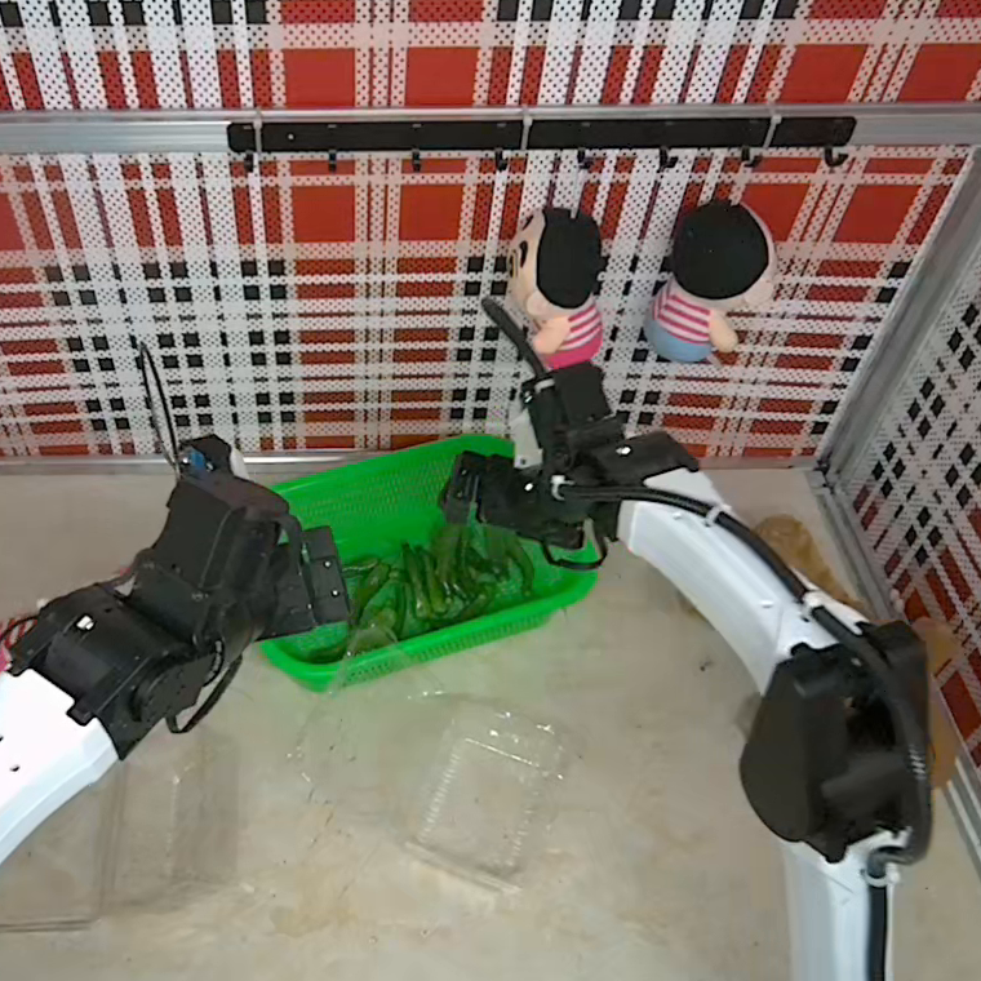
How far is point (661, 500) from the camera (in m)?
0.663
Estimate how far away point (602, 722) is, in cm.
99.4
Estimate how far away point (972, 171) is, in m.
0.964
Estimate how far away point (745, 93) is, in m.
0.909
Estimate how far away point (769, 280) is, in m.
0.938
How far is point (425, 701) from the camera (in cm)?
95.7
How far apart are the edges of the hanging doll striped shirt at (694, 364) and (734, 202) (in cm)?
16.4
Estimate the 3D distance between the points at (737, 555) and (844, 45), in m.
0.574
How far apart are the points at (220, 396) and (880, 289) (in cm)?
79.8
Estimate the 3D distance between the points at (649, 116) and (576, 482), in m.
0.445
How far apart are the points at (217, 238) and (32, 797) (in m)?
0.740
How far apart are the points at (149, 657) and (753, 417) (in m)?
1.004
